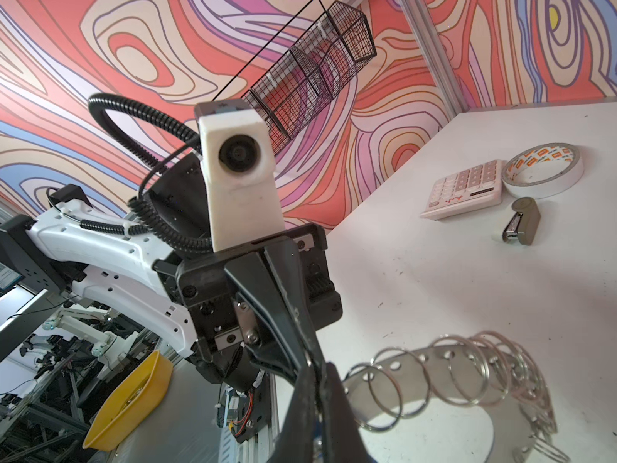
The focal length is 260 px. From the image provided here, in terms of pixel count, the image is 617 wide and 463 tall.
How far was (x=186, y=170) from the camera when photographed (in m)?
0.212

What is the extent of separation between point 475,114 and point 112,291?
82.7 cm

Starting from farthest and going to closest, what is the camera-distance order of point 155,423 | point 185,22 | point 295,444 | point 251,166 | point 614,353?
point 155,423
point 185,22
point 614,353
point 251,166
point 295,444

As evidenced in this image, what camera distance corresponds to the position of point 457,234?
16.55 inches

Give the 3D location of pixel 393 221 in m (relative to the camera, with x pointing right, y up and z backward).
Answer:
(0.187, 0.020, -0.568)

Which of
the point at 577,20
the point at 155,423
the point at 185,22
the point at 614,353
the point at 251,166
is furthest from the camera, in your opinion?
the point at 155,423

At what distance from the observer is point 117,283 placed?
0.384 m

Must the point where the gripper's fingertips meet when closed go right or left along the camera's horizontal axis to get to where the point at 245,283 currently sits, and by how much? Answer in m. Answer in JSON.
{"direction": "left", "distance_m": 0.034}

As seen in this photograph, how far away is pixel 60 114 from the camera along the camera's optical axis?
57.9 centimetres

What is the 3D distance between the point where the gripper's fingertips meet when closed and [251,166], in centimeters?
10.0

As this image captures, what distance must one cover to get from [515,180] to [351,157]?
15.90 inches

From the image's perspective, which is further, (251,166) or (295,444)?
(251,166)

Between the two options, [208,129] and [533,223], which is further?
[533,223]

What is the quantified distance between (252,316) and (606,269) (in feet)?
1.177

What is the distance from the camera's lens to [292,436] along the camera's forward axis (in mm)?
62

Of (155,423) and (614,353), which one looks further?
(155,423)

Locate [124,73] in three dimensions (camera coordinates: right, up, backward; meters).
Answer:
(-0.403, 0.325, -0.576)

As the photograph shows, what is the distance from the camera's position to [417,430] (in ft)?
0.913

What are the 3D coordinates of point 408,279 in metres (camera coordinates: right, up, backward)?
(0.165, -0.075, -0.425)

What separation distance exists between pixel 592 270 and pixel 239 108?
376mm

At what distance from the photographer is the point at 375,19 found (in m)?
0.633

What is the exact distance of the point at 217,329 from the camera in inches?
6.92

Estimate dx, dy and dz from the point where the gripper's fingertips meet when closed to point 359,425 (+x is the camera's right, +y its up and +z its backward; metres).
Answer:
(0.019, -0.020, -0.005)

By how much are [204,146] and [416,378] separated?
0.446 ft

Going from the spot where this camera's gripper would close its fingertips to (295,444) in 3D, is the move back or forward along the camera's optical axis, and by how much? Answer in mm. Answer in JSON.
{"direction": "back", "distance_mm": 34}

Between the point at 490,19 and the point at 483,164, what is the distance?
29.5 cm

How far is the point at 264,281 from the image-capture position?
5.41 inches
